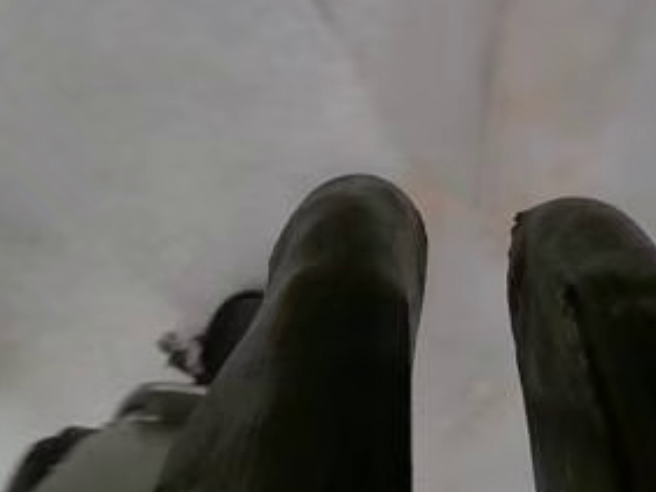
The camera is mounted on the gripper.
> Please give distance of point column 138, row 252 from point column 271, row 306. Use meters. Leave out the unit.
0.586
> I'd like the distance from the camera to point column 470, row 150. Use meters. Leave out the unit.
0.638
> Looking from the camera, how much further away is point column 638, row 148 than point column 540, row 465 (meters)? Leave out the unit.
0.557
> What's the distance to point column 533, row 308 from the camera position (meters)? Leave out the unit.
0.083
